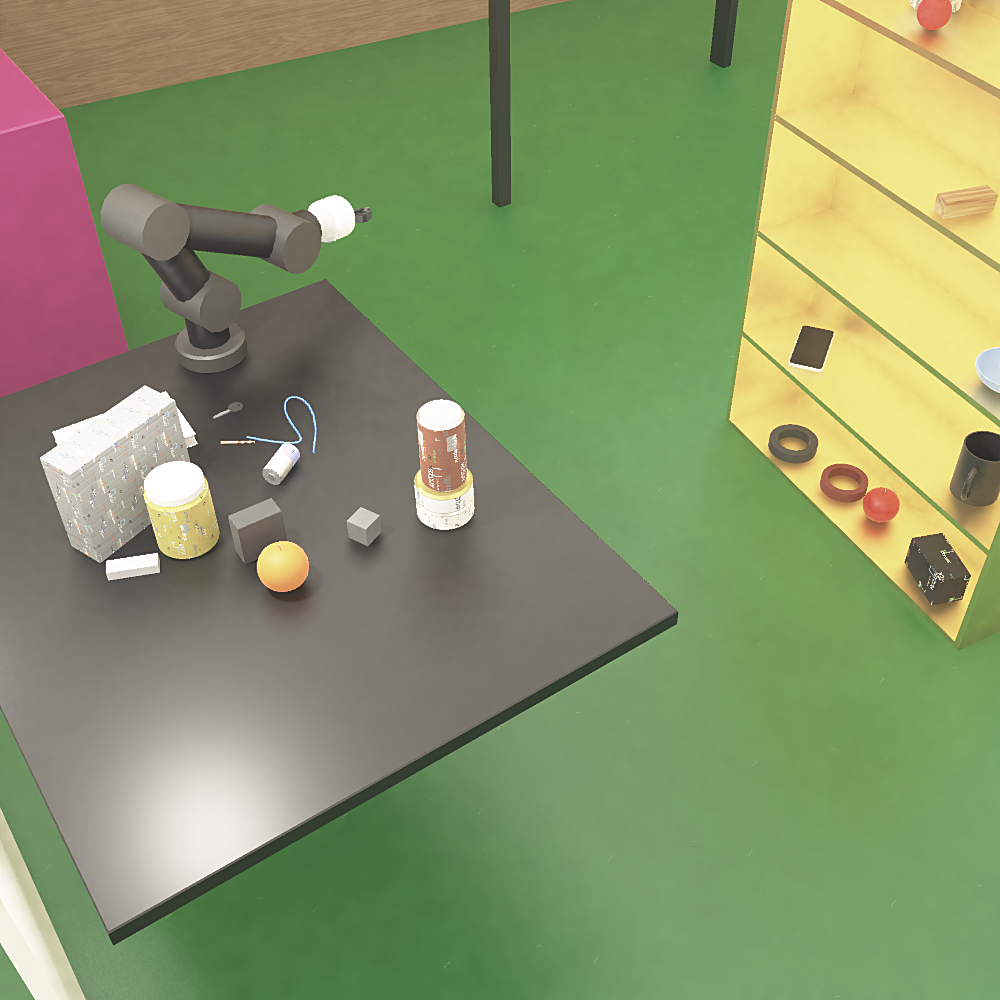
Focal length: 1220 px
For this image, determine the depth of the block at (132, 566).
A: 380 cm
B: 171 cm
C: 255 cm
B
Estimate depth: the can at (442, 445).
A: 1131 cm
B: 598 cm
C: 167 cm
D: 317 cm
C
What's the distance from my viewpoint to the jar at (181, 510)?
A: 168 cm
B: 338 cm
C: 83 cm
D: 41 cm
A
